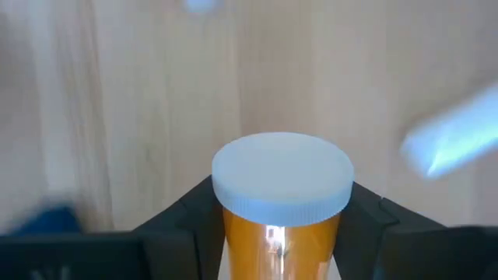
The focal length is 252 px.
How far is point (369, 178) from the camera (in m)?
0.158
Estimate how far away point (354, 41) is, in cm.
15.5
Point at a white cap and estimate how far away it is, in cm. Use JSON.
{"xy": [282, 183], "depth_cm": 7.0}
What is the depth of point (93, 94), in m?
0.172
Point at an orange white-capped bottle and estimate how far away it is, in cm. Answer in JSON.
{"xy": [282, 226], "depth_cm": 6.5}
